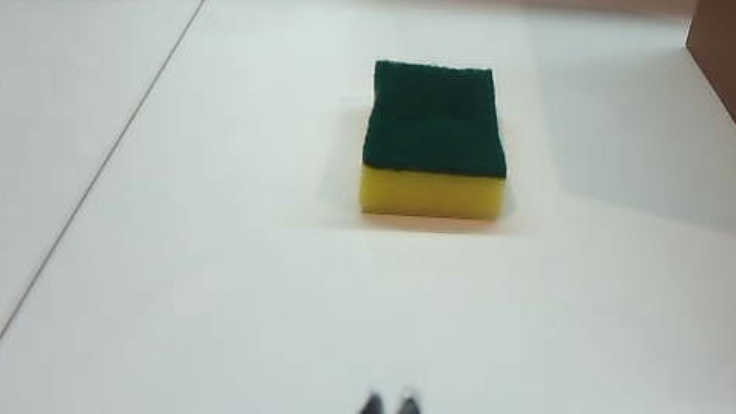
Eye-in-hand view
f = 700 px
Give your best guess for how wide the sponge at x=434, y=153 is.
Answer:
6.8 centimeters
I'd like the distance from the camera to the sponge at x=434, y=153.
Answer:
33.8 centimeters
